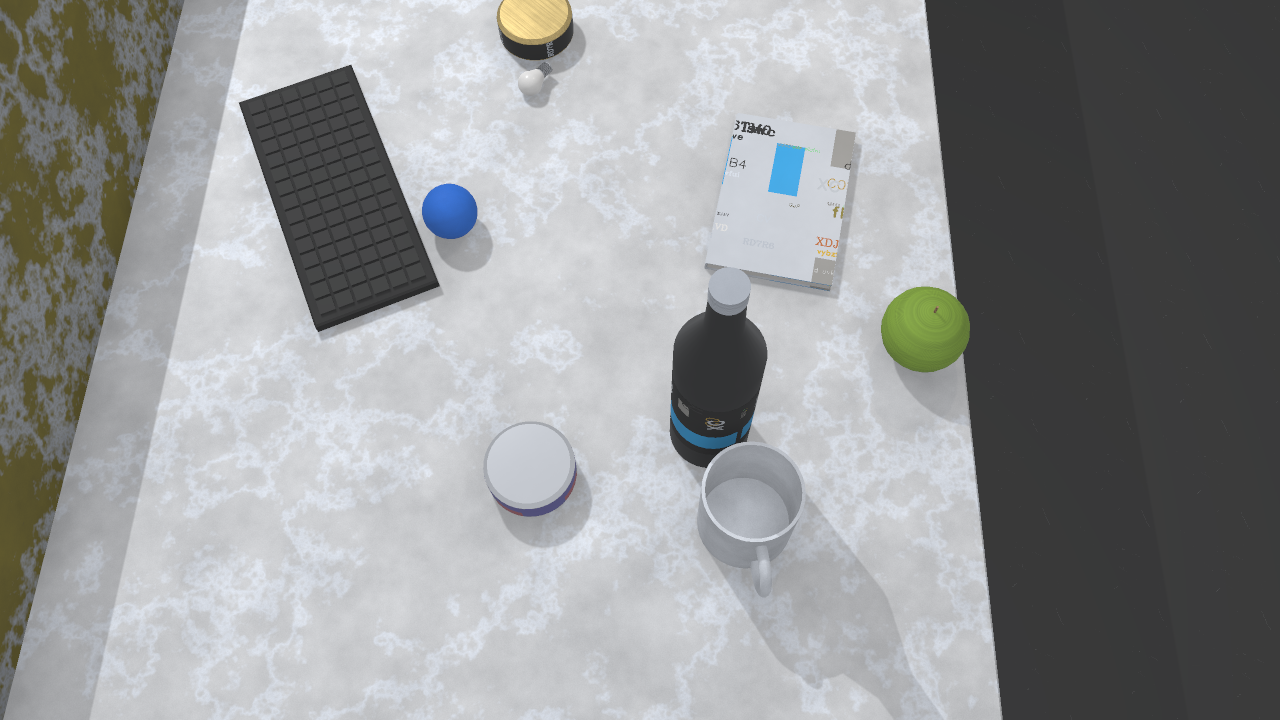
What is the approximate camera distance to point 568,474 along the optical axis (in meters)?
0.968

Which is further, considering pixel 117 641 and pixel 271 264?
pixel 271 264

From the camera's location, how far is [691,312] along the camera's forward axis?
1.071 metres

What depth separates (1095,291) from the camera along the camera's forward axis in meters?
1.771

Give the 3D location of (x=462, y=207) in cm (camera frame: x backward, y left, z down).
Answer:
(-106.6, 17.9, -15.4)

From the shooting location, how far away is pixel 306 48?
1.212m

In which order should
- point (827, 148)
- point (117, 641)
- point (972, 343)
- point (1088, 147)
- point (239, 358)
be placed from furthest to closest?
point (1088, 147)
point (972, 343)
point (827, 148)
point (239, 358)
point (117, 641)

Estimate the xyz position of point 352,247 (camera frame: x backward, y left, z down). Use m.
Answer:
(-1.086, 0.296, -0.116)

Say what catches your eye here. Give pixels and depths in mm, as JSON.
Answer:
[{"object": "can", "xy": [530, 468], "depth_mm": 970}, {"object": "book", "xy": [782, 201], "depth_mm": 1108}]

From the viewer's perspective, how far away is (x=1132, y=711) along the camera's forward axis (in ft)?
4.929

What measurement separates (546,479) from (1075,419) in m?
1.057

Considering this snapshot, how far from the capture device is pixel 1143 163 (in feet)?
6.139

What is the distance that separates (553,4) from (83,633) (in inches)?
31.45

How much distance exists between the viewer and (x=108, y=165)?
1.079 m

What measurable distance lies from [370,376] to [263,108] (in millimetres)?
345

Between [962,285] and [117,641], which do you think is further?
[962,285]

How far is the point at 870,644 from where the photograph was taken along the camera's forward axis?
938 mm

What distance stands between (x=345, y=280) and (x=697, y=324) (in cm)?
43.2
